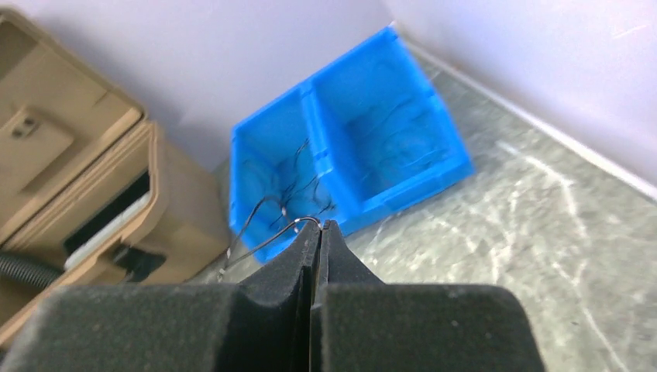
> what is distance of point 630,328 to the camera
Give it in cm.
28.5 centimetres
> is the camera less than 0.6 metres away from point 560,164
yes
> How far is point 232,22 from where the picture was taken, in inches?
23.3 inches
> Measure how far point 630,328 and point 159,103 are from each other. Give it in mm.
735 millimetres
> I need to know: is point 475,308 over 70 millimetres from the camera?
no
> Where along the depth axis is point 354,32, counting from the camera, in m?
0.688 metres
